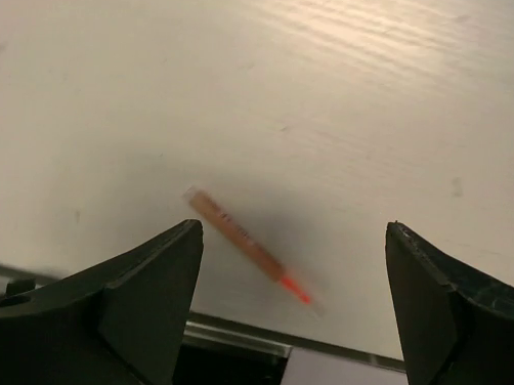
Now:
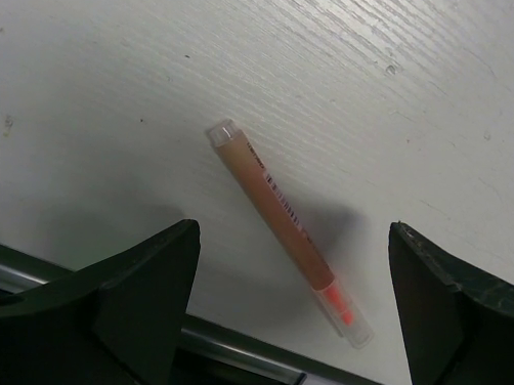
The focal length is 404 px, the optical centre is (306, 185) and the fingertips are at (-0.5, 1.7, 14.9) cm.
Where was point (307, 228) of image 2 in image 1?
[257, 240]
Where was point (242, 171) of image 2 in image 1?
[206, 214]
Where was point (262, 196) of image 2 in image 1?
[222, 226]
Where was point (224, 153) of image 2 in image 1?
[193, 205]
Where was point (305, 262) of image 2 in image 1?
[261, 263]
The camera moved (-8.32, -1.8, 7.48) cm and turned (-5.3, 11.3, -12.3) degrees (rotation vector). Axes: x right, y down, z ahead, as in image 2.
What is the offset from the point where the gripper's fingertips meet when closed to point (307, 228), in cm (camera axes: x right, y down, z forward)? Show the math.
Same point in image 1: (257, 240)
Lens distortion: small
With the camera's turn undone = (257, 240) rotated by (5.3, -11.3, 12.3) degrees = (167, 183)
Parallax in x = 167 − 307 = -140 px
Pixels from centre = 167 − 306 = -139 px
Depth = (focal length × move right − pixels from centre × move ahead) / parallax = (404 × (-8.32) − (-139) × 7.48) / (-140) = (-3361.28 − (-1039.72)) / (-140) = -2321.56 / (-140) = 16.6 cm
Right of the camera = (x − centre x) × depth / focal length = (307 − 306) × 16.6 / 404 = 0.0 cm
Down from the camera = (y − centre y) × depth / focal length = (228 − 185) × 16.6 / 404 = 1.8 cm
From the fingertips = (right, down, depth) − fingertips = (0.0, 1.8, 16.6) − (-0.5, 1.7, 14.9) = (0.5, 0.1, 1.7) cm
Between the fingers? maybe
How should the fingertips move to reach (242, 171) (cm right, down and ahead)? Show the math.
Same point in image 1: (206, 214)
Lens distortion: small
With the camera's turn undone = (206, 214) rotated by (5.3, -11.3, 12.3) degrees = (116, 145)
Parallax in x = 116 − 242 = -126 px
Pixels from centre = 116 − 306 = -190 px
Depth = (focal length × move right − pixels from centre × move ahead) / parallax = (404 × (-8.32) − (-190) × 7.48) / (-126) = (-3361.28 − (-1421.2)) / (-126) = -1940.08 / (-126) = 15.4 cm
Right of the camera = (x − centre x) × depth / focal length = (242 − 306) × 15.4 / 404 = -2.4 cm
Down from the camera = (y − centre y) × depth / focal length = (171 − 185) × 15.4 / 404 = -0.5 cm
From the fingertips = (right, down, depth) − fingertips = (-2.4, -0.5, 15.4) − (-0.5, 1.7, 14.9) = (-1.9, -2.2, 0.5) cm
Between the fingers? no
